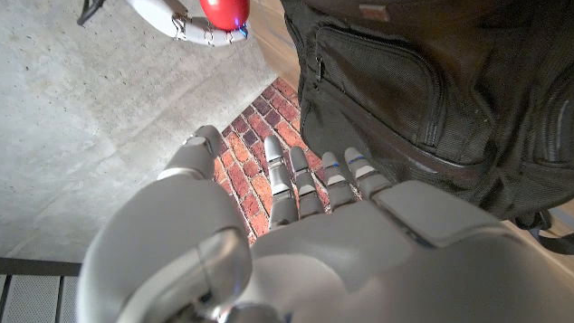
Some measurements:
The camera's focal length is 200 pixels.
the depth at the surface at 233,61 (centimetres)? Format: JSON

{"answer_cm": 97.5}

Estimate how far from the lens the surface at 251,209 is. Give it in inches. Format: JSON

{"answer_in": 29.4}

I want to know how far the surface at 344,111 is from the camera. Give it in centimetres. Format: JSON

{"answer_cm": 30.6}

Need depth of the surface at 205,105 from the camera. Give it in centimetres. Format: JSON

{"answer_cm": 103.0}

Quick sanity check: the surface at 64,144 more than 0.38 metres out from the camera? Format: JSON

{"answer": true}

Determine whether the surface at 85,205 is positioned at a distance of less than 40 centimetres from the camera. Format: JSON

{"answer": false}

